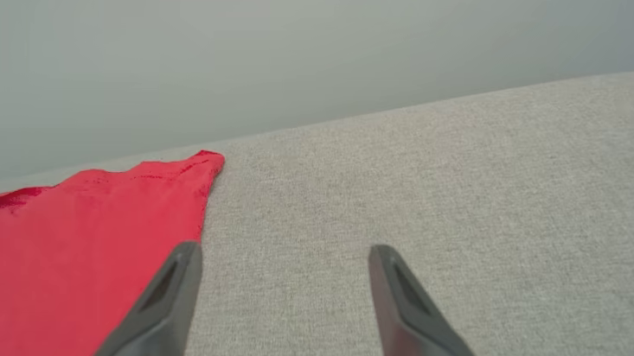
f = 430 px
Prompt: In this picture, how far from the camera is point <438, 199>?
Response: approx. 11.3 inches

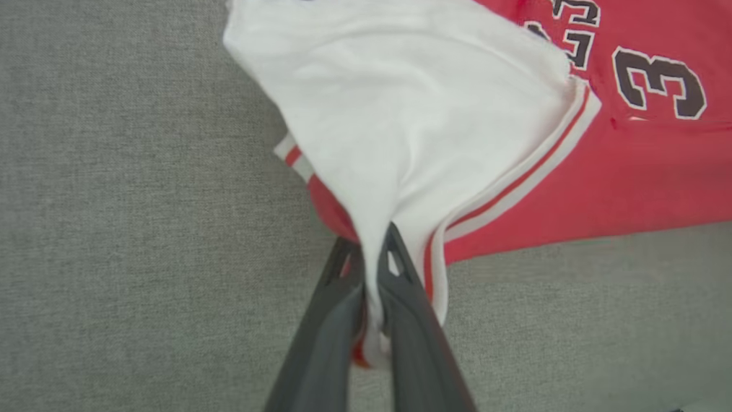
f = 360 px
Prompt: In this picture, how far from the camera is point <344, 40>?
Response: approx. 5.0 inches

